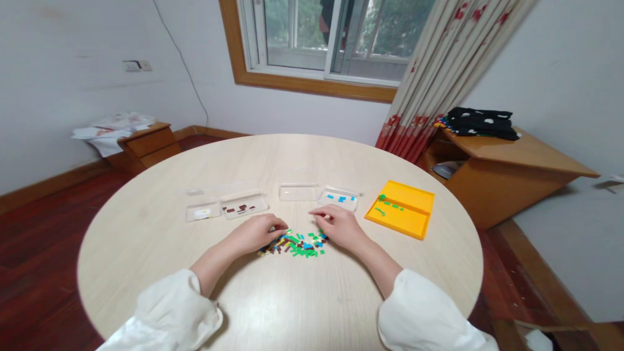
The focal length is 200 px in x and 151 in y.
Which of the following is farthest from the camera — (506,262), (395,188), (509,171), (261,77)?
(261,77)

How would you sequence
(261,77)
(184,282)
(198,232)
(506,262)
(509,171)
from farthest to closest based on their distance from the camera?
(261,77), (506,262), (509,171), (198,232), (184,282)

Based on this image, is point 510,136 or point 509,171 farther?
point 510,136

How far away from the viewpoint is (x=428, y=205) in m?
0.478

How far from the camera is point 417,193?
20.63 inches

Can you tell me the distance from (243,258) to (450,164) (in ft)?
5.285

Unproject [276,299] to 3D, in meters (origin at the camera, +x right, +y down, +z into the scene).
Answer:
(-0.052, 0.243, 0.274)

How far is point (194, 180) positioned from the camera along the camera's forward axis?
51.6 cm

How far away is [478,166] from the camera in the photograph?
1.013 m

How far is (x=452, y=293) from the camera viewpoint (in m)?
0.303

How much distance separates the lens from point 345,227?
0.319 m

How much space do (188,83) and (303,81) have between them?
44.55 inches

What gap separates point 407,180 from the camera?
1.889ft

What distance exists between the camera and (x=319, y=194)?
1.607ft

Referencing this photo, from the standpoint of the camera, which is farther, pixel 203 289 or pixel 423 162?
pixel 423 162

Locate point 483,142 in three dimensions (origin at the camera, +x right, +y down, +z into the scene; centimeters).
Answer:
(100.6, -25.4, 116.8)

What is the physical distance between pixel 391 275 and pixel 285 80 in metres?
1.879

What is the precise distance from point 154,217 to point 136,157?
1373 millimetres

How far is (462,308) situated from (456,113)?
144.4 centimetres

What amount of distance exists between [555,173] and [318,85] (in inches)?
64.79

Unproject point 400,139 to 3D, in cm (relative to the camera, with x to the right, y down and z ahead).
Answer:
(74.5, -39.9, 167.2)

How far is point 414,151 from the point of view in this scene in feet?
5.824

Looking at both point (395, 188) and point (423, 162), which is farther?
point (423, 162)
